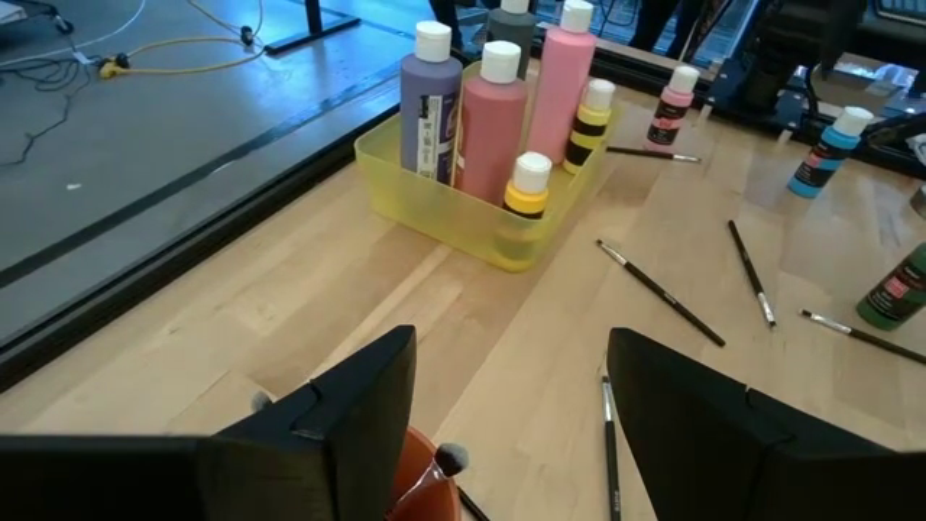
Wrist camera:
To make the purple bottle at 431,71 bump the small yellow bottle at 593,116 by a sideways shove, should the shove go leftward or rightward, as the camera sees it?
1: leftward 2: rightward

2

Copying the photo's arrangement of the small yellow bottle at 593,116 and the purple bottle at 431,71 onto a shelf, which side would the purple bottle at 431,71 occupy, left or right?
1: left 2: right

1

Is the pink bottle at 567,55 inside a full-height crop that spans from the image's left edge to the gripper?
1: no 2: yes

1

If someone wants the gripper to touch the pink bottle at 567,55, which way, right or left, should they move it in the camera's view?
1: left 2: right

2

